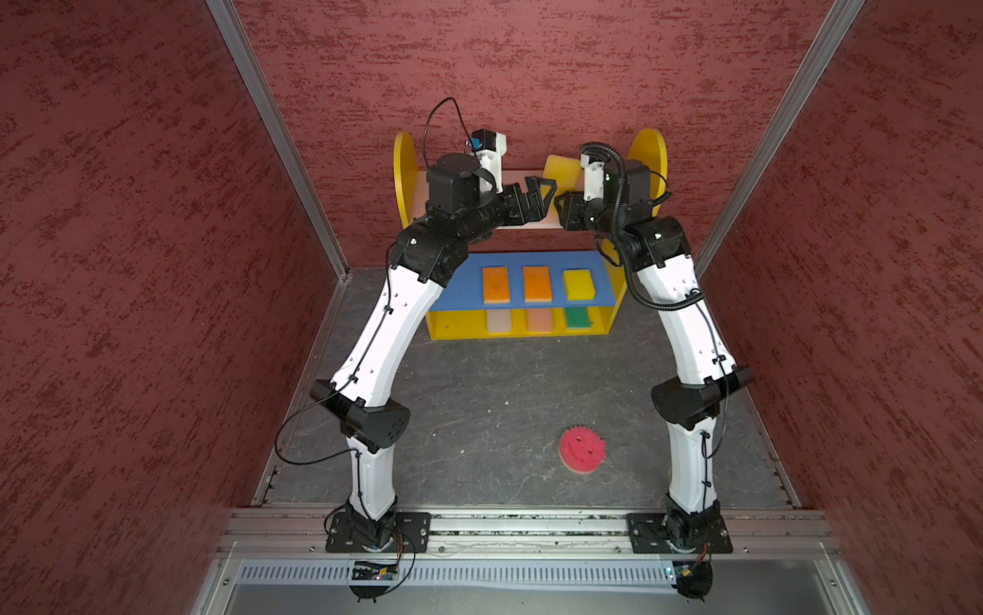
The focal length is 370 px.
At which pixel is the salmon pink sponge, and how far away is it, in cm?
(539, 320), 105.9 cm
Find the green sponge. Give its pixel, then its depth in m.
(577, 316), 1.079 m
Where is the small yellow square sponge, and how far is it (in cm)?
(577, 287), 97.1 cm
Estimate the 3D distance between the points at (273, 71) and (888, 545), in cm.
151.1
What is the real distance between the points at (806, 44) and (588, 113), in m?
0.46
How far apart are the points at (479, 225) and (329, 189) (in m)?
0.71
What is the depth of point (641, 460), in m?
0.86
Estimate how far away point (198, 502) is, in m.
0.68
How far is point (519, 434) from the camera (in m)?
0.89
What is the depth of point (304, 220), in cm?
106.4
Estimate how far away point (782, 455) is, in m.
0.90
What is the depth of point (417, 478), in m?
0.82
